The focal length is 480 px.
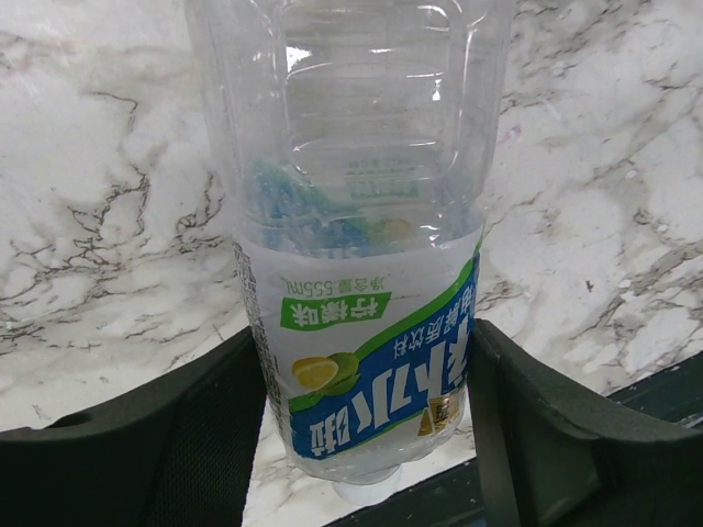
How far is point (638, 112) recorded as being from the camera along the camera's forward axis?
226 mm

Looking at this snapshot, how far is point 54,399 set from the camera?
0.22m

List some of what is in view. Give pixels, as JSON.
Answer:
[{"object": "clear bottle", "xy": [361, 220]}]

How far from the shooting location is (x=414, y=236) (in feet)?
0.35

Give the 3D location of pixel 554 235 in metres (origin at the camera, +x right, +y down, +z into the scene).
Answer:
(0.107, -0.015, 0.243)

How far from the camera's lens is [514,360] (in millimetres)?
103

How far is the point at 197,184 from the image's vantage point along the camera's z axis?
194 millimetres

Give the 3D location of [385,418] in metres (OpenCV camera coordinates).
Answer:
(0.009, 0.042, 0.129)

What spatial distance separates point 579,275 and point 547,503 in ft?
0.69

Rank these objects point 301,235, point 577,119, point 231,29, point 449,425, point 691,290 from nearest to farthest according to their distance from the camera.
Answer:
point 301,235 < point 449,425 < point 231,29 < point 577,119 < point 691,290

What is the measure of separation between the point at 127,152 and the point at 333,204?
11.1 centimetres

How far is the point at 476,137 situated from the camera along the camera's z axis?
209 millimetres

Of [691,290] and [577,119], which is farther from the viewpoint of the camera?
[691,290]

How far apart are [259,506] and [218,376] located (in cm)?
20.3

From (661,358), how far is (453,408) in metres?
0.25

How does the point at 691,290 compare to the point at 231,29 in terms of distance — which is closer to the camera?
the point at 231,29

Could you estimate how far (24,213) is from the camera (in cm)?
18.5

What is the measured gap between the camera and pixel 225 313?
218 millimetres
